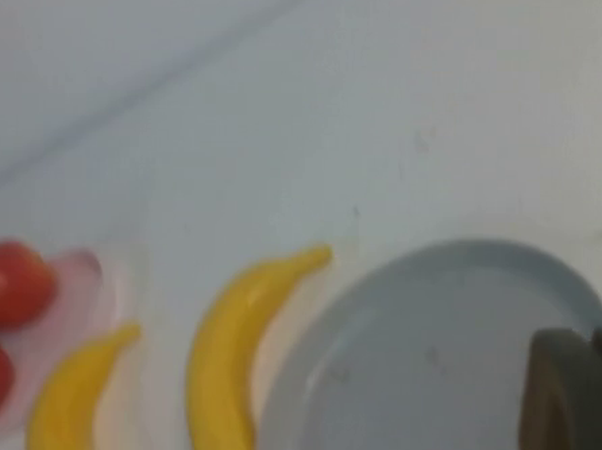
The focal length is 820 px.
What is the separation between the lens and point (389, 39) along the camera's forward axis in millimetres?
661

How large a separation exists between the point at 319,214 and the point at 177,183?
213 millimetres

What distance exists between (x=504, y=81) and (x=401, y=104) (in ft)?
0.269

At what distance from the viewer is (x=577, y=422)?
9.0 centimetres

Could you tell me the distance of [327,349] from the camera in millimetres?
474

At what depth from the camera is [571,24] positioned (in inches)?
20.79

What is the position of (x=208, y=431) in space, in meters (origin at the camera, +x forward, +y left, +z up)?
(0.437, 0.050, -0.111)

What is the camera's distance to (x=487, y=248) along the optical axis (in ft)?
1.431

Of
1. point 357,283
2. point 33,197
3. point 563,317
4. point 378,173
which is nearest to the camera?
point 563,317

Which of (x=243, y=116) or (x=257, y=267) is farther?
(x=243, y=116)

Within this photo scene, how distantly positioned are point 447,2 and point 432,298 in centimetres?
29.4

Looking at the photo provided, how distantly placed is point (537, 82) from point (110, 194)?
461 millimetres

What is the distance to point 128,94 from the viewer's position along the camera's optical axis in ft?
2.776

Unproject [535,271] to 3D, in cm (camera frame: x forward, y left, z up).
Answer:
(40.5, -11.4, -2.3)

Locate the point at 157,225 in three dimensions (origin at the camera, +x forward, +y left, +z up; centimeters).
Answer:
(71.4, 12.6, -0.1)

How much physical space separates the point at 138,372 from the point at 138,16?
35.8 centimetres

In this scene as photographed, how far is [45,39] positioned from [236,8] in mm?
189

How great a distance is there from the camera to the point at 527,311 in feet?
1.300

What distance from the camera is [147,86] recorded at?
846 mm

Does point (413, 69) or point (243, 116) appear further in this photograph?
point (243, 116)

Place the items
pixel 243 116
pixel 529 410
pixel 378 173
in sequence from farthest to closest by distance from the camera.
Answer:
1. pixel 243 116
2. pixel 378 173
3. pixel 529 410

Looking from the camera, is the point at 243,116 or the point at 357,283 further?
the point at 243,116

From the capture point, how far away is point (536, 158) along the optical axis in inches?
18.49
